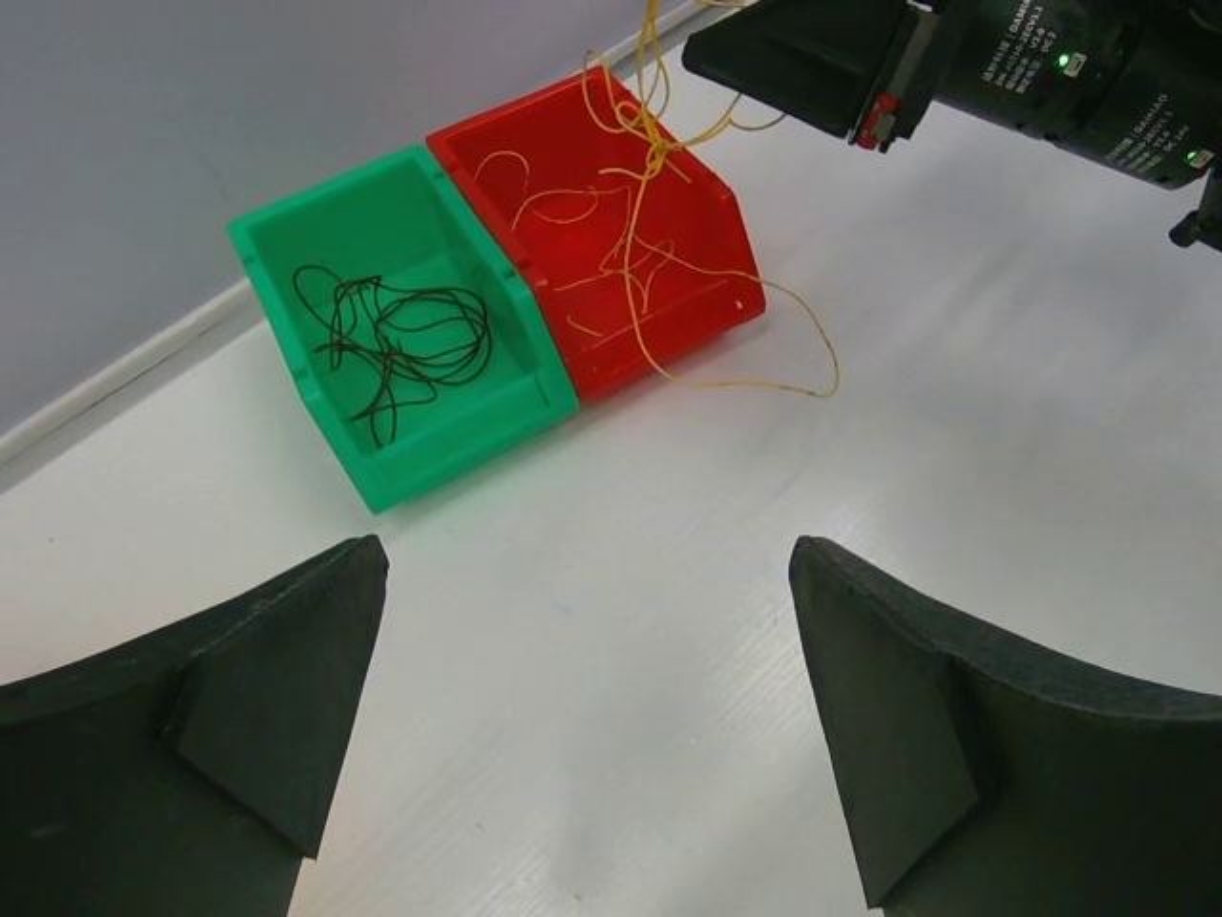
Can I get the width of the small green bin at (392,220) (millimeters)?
119 mm
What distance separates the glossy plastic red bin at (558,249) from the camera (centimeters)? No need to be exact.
48 cm
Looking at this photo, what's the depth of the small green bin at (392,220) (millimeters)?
448 mm
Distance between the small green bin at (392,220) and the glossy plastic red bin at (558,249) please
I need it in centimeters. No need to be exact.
10 cm
